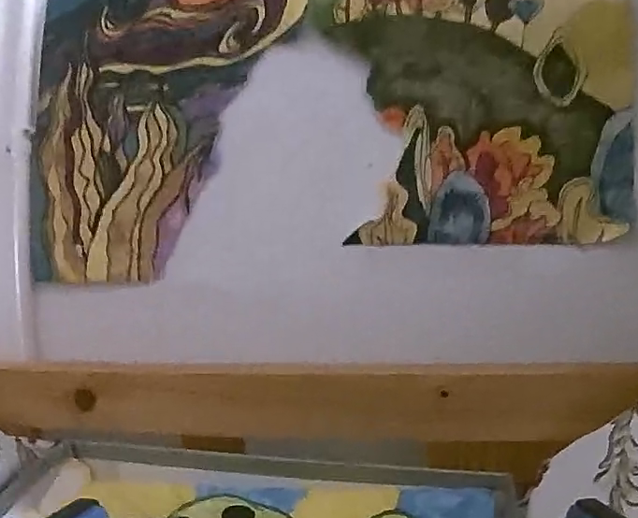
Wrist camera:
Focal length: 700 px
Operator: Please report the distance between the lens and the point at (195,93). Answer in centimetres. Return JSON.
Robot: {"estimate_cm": 58.8}
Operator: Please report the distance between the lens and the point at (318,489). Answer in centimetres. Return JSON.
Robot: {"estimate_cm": 48.1}
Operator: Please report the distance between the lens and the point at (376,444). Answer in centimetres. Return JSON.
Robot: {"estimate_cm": 49.9}
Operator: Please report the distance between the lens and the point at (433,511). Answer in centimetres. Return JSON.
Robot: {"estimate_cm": 44.5}
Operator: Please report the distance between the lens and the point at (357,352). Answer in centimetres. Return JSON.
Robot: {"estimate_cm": 57.0}
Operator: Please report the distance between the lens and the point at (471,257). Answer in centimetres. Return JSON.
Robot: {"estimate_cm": 55.5}
